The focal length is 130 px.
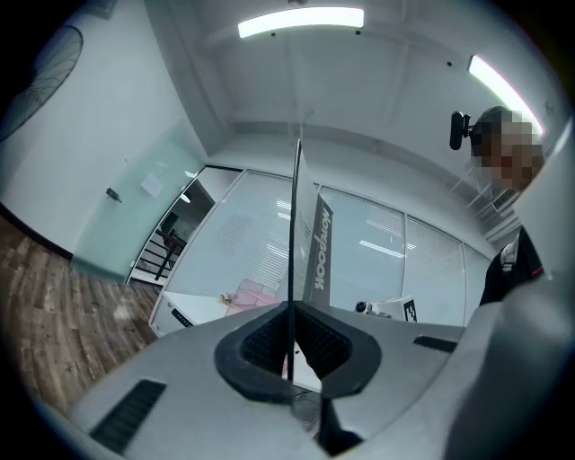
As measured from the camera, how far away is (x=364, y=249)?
3.814 feet

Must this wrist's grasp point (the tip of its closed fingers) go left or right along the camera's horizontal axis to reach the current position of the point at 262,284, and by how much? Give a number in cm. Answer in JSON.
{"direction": "left", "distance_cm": 23.1}

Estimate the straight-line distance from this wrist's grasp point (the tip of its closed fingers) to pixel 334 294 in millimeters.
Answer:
1079

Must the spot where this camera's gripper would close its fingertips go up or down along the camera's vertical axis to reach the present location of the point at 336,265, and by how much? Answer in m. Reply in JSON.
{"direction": "down", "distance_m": 0.244}

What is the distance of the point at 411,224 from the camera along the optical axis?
1221mm

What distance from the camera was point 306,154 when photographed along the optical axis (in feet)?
6.026

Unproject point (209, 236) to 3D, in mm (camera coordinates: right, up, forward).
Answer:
(-848, -58, 1329)

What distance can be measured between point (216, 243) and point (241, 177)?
0.969 meters

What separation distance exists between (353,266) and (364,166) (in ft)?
4.749

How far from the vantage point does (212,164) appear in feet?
6.332

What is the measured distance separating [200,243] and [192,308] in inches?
35.17

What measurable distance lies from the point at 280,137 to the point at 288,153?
0.568 meters

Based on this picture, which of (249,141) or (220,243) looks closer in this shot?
(220,243)

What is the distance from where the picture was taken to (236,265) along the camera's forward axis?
1186mm

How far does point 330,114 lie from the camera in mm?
1539

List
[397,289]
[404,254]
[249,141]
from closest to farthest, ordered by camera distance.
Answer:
[397,289], [404,254], [249,141]

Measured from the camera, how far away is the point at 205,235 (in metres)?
1.336

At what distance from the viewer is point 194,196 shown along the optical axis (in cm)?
352.2

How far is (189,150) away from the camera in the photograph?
160.6 centimetres

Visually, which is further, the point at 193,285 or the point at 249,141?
the point at 249,141

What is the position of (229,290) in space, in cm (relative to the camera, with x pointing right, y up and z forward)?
(-52.1, -52.1, 107.7)

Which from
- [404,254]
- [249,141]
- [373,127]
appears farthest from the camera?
[249,141]

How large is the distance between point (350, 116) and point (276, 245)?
1.998 m

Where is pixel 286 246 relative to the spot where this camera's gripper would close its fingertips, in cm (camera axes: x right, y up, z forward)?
(-3.5, -8.9, 114.1)

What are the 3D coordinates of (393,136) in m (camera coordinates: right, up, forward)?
(1.459, 1.341, 1.386)

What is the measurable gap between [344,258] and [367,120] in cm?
187.1

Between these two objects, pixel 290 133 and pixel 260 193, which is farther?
pixel 290 133
